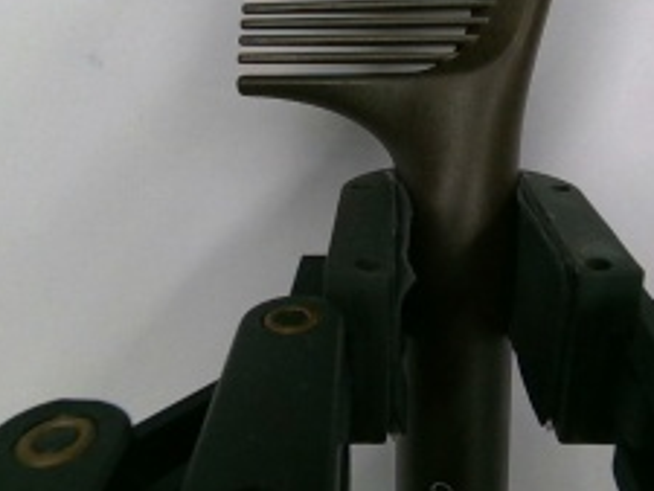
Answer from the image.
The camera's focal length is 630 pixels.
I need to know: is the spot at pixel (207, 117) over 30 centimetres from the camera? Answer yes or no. No.
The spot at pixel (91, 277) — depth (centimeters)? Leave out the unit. 13.9
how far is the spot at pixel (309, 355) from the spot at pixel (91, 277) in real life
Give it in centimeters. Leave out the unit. 8.8
